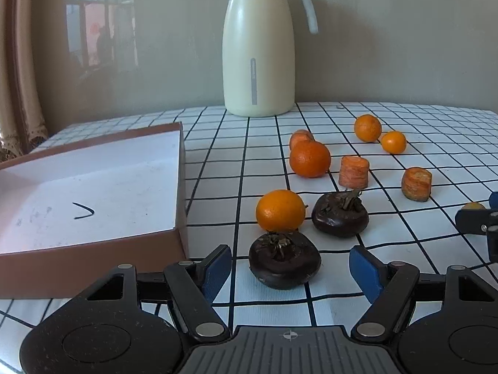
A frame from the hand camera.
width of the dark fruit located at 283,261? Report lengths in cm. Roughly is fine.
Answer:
4 cm
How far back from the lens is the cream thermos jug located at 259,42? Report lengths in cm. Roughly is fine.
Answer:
41 cm
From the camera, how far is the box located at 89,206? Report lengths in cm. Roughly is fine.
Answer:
23 cm
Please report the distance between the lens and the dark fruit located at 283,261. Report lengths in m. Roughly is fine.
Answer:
0.16 m
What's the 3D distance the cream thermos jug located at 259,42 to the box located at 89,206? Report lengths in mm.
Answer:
352 mm
